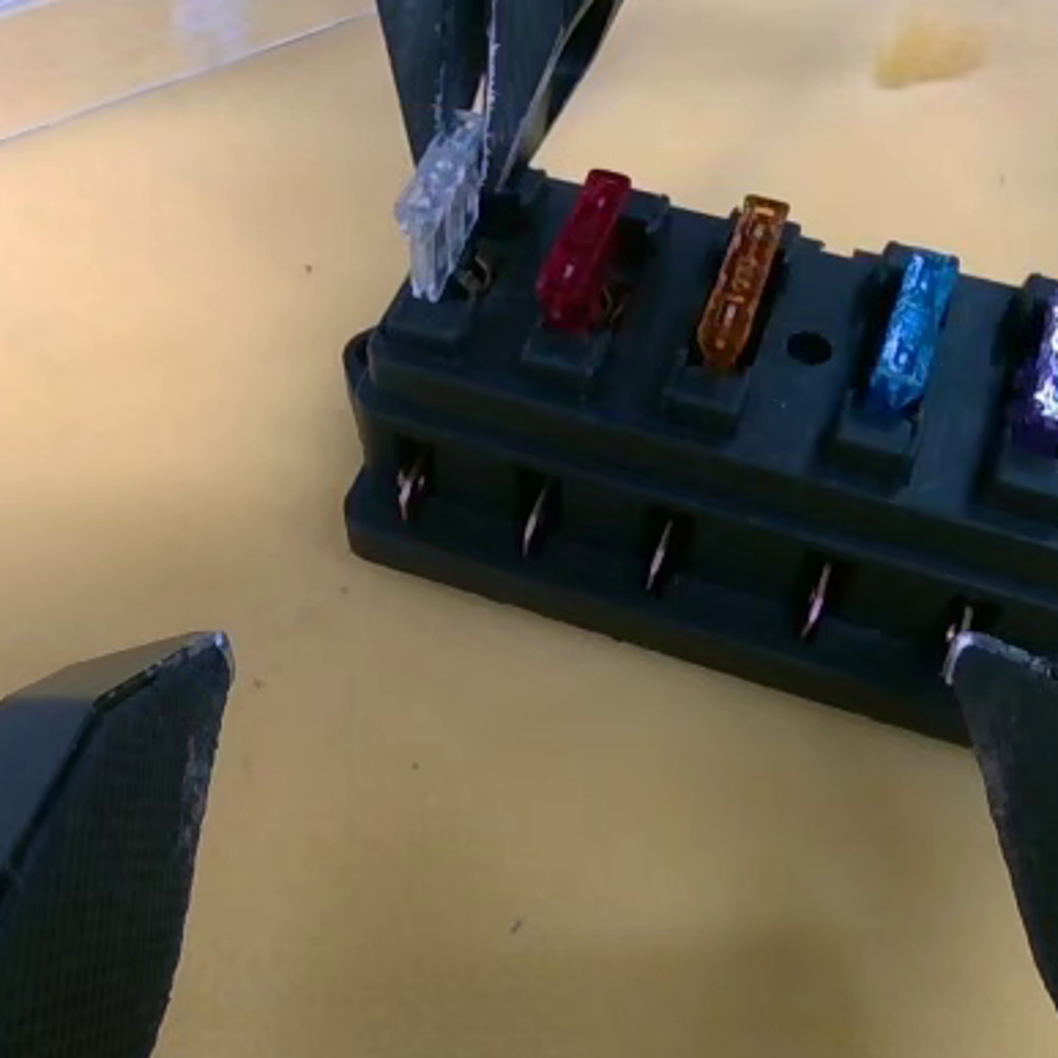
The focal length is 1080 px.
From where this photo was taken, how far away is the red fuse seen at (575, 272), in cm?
It's about 11.6 centimetres away.
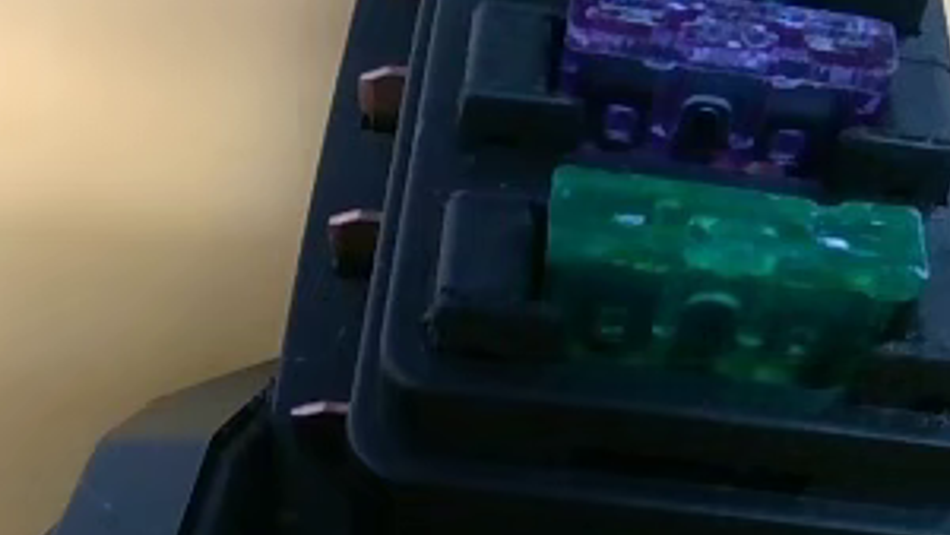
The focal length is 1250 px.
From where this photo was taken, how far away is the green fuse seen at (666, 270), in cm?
It's about 7.1 centimetres away.
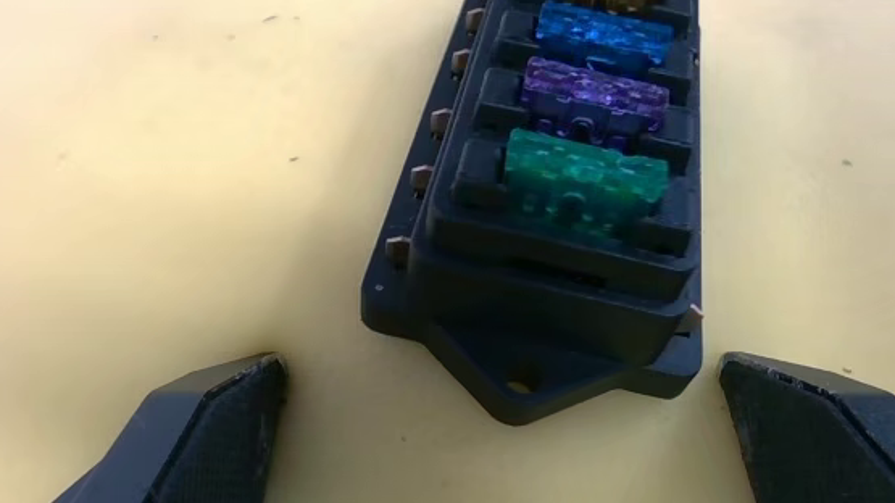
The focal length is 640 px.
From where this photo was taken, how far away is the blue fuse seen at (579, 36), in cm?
It's about 10.6 centimetres away.
